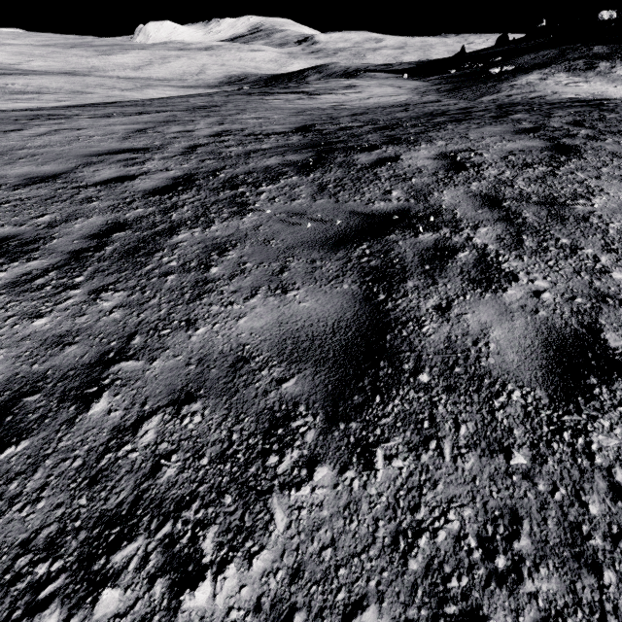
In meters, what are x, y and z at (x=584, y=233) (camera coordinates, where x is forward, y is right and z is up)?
(2.78, 2.44, 0.69)

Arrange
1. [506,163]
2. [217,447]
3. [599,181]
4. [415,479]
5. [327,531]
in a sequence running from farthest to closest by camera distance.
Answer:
[506,163] → [599,181] → [217,447] → [415,479] → [327,531]

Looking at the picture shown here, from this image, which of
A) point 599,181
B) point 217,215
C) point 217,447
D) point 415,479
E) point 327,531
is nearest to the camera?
point 327,531

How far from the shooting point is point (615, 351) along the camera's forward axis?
1727 mm

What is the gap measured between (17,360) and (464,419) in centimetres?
256

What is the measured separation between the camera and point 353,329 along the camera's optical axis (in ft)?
6.41

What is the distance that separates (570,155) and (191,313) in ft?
19.8

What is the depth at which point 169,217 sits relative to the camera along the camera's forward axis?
360 cm

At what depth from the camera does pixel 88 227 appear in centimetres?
340

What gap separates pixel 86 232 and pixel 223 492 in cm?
327

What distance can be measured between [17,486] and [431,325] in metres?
2.20

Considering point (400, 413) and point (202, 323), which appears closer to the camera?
point (400, 413)

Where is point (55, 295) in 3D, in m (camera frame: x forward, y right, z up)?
(2.41, -1.98, 0.12)

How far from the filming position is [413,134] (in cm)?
656

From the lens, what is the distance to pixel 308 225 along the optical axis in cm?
308

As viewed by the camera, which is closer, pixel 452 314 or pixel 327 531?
pixel 327 531

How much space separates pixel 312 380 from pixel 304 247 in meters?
1.48

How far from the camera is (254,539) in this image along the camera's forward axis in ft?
3.71

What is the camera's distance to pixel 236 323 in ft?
6.74

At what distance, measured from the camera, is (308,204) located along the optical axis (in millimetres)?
3617

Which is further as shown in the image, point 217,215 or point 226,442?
point 217,215

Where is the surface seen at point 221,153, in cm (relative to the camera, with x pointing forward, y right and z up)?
(610, -176, 310)

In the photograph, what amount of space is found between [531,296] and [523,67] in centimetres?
3339
